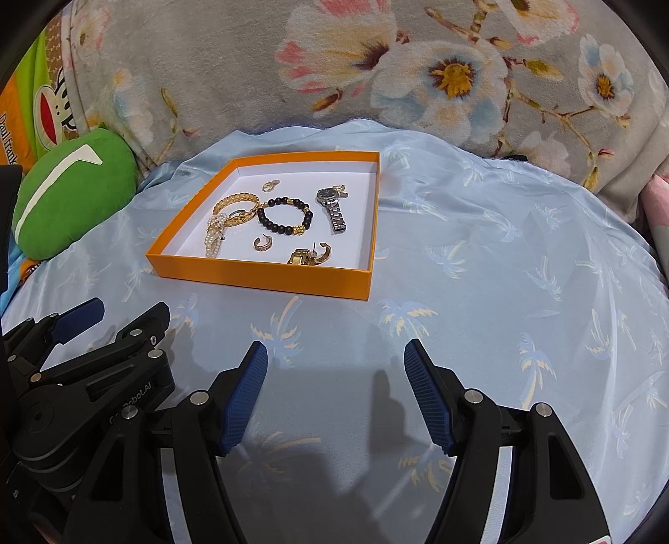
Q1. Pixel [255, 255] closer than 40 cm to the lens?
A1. Yep

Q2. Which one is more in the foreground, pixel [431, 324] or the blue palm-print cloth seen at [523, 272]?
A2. Pixel [431, 324].

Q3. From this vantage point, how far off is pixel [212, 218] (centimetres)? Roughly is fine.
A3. Approximately 25 cm.

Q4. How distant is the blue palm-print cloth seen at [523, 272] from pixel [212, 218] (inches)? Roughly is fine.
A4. The distance is about 13 in.

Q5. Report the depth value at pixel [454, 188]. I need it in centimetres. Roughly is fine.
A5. 27 cm, roughly.

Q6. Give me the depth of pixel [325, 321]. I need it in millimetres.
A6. It's about 177 mm away.

